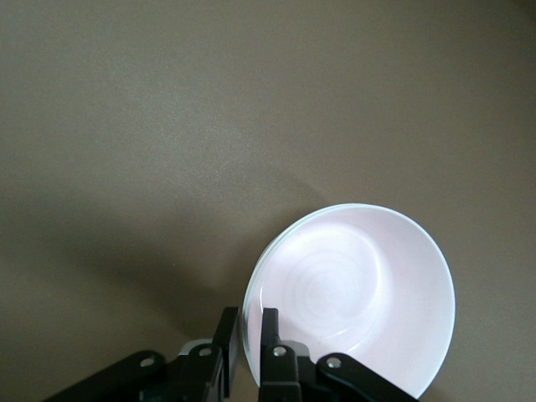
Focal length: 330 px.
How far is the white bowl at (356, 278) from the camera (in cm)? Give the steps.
Real span ≈ 11.5 cm
Edge pixels: (248, 288), (454, 306)
Span in the image = √((454 − 248)² + (306 − 288)²) = 207 px
Depth = focal length × real span / span in the image = 330 × 11.5 / 207 = 18.3 cm
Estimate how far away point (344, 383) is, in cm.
9.9
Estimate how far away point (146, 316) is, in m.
0.189
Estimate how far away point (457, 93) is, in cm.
23.2
